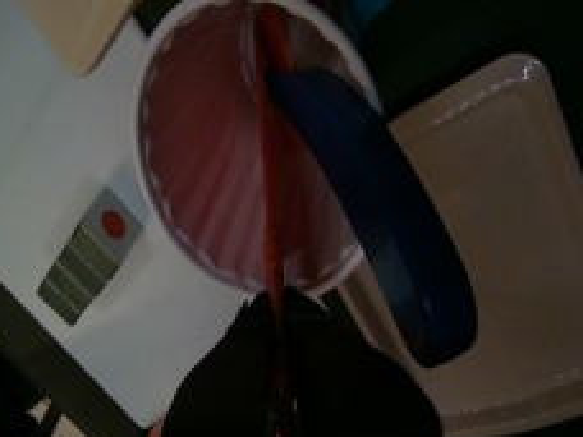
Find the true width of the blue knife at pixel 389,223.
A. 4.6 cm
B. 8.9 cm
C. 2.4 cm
C
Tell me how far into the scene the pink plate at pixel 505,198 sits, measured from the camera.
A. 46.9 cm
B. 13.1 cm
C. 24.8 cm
C
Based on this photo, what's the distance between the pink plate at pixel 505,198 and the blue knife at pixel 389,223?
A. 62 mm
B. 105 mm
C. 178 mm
C
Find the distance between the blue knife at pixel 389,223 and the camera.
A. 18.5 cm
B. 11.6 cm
B
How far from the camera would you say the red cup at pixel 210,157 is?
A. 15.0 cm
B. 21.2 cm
B
